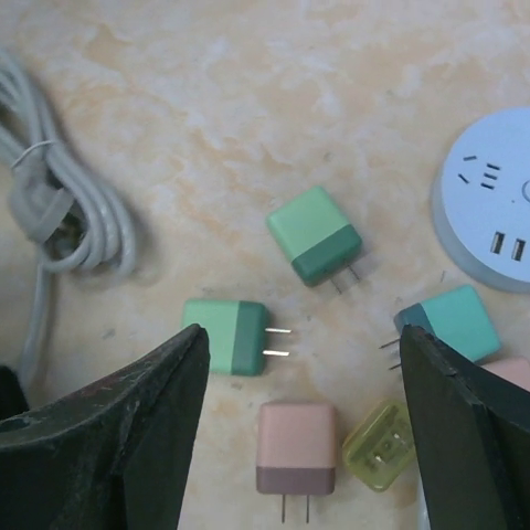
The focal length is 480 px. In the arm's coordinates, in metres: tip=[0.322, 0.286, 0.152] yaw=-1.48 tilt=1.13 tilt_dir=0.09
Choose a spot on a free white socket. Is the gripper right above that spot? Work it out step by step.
Free white socket: at (529, 192)
Spot straight below the gripper: (310, 363)
Error right in the image ~ 0.124 m
Error up in the image ~ 0.093 m
Image right, in the arm's axes = (cos(yaw), sin(yaw)) = (cos(-1.48), sin(-1.48)) = (0.091, -0.996)
Image up, in the arm's axes = (-sin(yaw), cos(yaw)) = (0.996, 0.091)
Move = error right * image right + error up * image up = 0.124 * (0.091, -0.996) + 0.093 * (0.996, 0.091) = (0.104, -0.115) m
Goal = tip + move = (0.322, 0.286) + (0.104, -0.115) = (0.426, 0.171) m
Distance to move = sqrt(0.104**2 + (-0.115)**2) = 0.155 m
Lined up (within 0.02 m)? 0.155 >= 0.02, so no
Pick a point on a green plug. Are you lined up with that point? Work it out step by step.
Green plug: at (315, 234)
Spot straight below the gripper: (310, 363)
Error right in the image ~ 0.002 m
Error up in the image ~ 0.070 m
Image right, in the arm's axes = (cos(yaw), sin(yaw)) = (cos(-1.48), sin(-1.48)) = (0.091, -0.996)
Image up, in the arm's axes = (-sin(yaw), cos(yaw)) = (0.996, 0.091)
Move = error right * image right + error up * image up = 0.002 * (0.091, -0.996) + 0.070 * (0.996, 0.091) = (0.070, 0.004) m
Goal = tip + move = (0.322, 0.286) + (0.070, 0.004) = (0.392, 0.290) m
Distance to move = sqrt(0.070**2 + 0.004**2) = 0.070 m
Lined up (within 0.02 m)? 0.070 >= 0.02, so no
